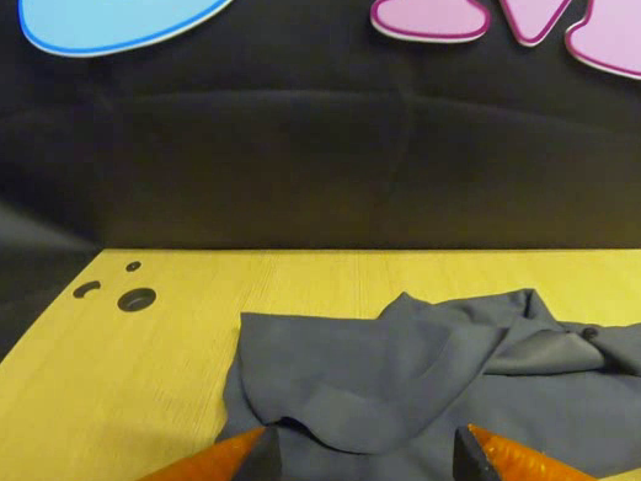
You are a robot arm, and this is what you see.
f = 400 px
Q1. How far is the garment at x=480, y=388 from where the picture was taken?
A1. 12.3 inches

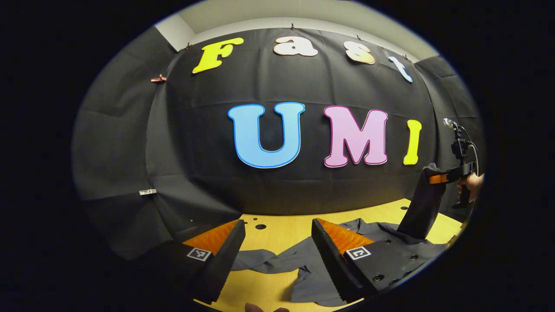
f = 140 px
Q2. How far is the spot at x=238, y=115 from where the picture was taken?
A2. 22.5 inches

